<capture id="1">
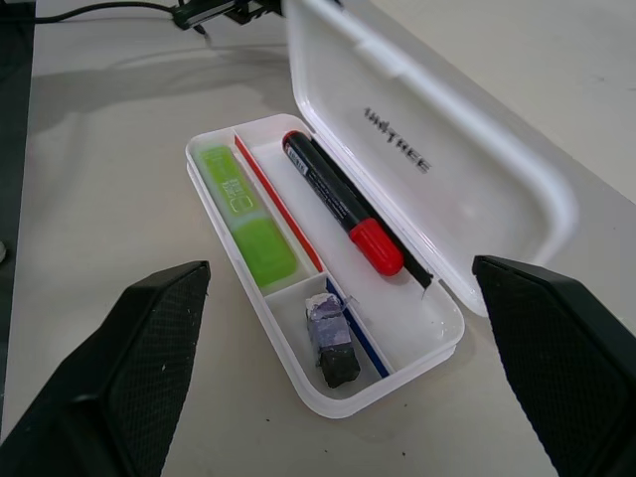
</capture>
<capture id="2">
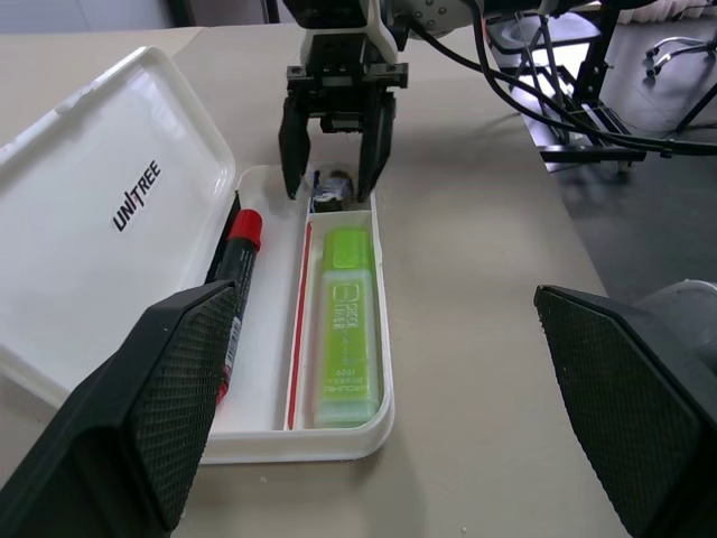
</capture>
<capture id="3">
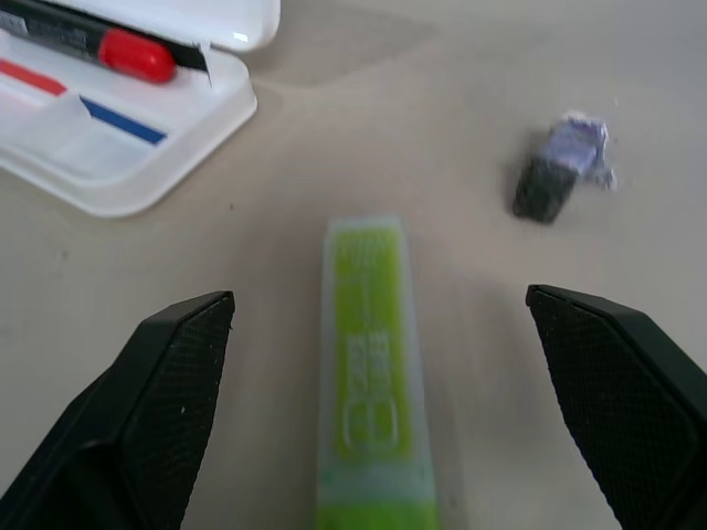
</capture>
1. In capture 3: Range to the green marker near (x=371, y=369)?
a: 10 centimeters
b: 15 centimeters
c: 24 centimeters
a
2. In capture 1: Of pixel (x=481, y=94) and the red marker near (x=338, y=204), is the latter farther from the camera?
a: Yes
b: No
b
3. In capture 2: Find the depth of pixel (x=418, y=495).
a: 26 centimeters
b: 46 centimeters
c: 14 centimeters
c
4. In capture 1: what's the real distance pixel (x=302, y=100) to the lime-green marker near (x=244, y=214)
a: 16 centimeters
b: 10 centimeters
b
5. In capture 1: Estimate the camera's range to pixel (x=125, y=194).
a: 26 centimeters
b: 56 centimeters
a
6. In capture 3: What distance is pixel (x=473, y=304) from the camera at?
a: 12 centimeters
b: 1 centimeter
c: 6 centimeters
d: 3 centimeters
a
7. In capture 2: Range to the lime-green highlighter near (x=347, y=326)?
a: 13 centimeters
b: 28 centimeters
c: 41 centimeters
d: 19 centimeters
d
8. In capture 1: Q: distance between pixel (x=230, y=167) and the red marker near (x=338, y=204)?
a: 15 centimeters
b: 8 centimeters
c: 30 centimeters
b
